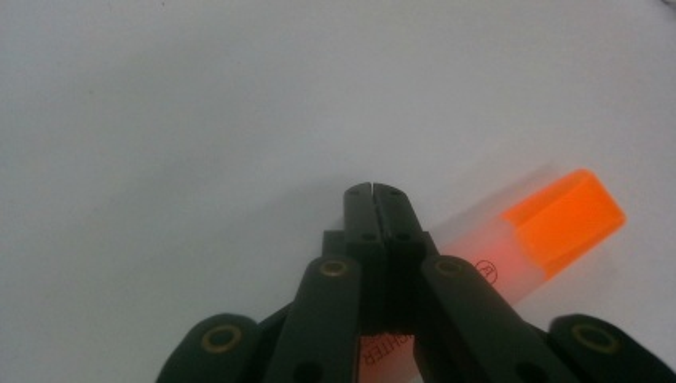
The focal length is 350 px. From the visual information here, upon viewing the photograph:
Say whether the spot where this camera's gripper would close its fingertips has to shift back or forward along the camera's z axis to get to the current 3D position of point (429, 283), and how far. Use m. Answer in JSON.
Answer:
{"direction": "back", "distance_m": 0.047}

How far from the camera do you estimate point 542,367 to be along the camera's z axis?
0.155 ft

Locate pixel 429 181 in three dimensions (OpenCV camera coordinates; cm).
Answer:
(3.3, -0.4, 12.7)

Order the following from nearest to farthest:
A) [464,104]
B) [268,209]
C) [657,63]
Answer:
[268,209]
[464,104]
[657,63]

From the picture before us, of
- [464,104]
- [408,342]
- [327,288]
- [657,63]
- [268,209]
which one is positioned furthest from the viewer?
[657,63]

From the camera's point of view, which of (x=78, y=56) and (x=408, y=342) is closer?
(x=408, y=342)

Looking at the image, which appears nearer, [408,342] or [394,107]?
[408,342]

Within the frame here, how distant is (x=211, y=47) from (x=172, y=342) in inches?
4.10

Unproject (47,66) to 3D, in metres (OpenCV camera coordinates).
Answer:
(-0.102, -0.044, 0.121)

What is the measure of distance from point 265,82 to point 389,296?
92 mm

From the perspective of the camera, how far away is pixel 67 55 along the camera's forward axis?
0.403ft

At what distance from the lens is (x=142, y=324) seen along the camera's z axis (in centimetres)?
10.0

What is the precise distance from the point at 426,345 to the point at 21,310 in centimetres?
11.1

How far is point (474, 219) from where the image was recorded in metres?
0.12

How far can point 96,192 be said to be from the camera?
110mm

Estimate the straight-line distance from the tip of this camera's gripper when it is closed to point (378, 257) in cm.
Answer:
3.8

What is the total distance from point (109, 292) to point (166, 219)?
1.03 inches

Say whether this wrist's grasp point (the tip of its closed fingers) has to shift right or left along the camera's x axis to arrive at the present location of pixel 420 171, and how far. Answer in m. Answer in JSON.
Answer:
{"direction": "right", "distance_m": 0.021}

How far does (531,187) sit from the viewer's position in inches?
5.20

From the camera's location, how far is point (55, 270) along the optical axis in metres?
0.10

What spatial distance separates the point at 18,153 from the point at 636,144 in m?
0.23

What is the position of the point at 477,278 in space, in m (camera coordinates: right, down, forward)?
(0.027, 0.017, 0.068)

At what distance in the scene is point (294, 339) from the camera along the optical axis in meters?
0.05

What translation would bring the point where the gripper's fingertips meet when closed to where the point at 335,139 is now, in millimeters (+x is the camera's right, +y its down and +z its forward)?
(-11, -27, 13)

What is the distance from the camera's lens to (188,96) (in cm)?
12.4

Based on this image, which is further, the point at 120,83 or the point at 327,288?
the point at 120,83

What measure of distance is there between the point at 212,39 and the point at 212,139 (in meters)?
0.04
